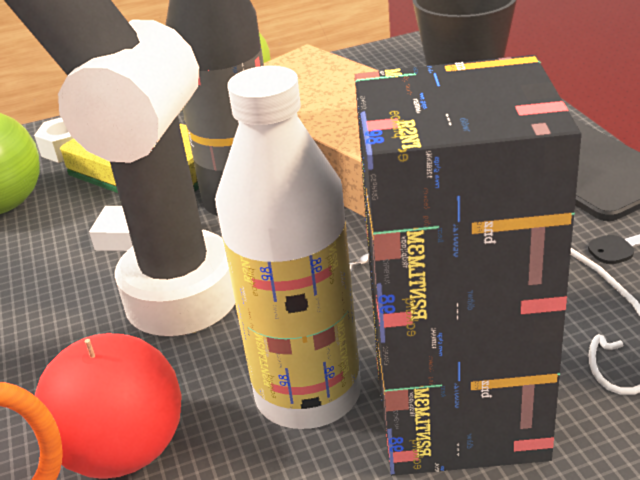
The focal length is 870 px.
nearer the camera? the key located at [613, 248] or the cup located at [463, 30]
The key.
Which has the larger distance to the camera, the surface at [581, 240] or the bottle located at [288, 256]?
The surface at [581, 240].
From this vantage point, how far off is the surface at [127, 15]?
Around 38.2 inches.
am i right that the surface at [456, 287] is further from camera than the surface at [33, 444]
No.
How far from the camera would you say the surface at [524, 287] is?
Around 14.1 inches.
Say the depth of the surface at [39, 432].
Around 15.1 inches.
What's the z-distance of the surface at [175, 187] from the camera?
Around 19.1 inches.
